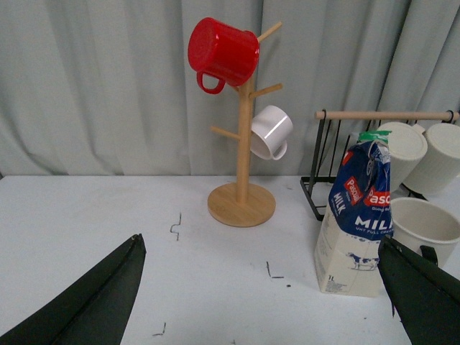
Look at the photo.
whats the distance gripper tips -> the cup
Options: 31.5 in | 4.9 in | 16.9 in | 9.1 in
16.9 in
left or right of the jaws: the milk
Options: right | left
right
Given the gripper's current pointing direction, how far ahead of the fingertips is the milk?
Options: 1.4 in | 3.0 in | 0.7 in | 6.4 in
6.4 in
